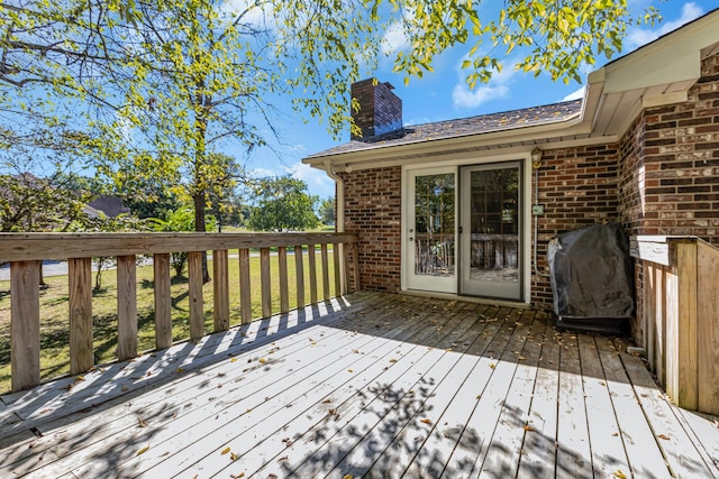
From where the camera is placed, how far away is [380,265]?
17.7 ft

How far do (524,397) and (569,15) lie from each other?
2949 mm

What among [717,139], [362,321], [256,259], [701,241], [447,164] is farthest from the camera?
[256,259]

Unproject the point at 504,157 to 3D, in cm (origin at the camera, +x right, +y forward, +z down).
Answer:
(197, 435, -111)

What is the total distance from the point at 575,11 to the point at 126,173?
6203 millimetres

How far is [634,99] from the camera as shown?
263cm

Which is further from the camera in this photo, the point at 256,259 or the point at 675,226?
the point at 256,259

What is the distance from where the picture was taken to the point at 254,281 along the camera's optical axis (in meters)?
8.12

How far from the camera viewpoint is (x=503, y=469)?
1396 millimetres

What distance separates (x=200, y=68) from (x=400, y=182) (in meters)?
3.18

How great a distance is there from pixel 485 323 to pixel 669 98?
8.33 feet

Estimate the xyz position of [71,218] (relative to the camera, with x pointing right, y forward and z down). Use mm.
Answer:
(-5075, 5648, -376)

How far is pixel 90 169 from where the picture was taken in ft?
16.9

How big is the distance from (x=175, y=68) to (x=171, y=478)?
15.0 feet

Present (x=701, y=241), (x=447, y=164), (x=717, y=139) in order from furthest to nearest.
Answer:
1. (x=447, y=164)
2. (x=717, y=139)
3. (x=701, y=241)

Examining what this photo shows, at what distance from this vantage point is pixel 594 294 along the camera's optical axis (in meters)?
3.13

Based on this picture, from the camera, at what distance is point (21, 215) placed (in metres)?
5.04

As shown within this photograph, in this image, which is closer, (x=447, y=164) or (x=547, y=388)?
(x=547, y=388)

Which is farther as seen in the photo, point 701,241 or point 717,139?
point 717,139

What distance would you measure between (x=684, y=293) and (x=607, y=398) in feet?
2.54

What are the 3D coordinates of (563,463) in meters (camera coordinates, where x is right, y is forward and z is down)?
(0.91, 1.43, 1.00)

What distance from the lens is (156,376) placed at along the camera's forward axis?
2.31m

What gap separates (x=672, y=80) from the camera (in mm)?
2283
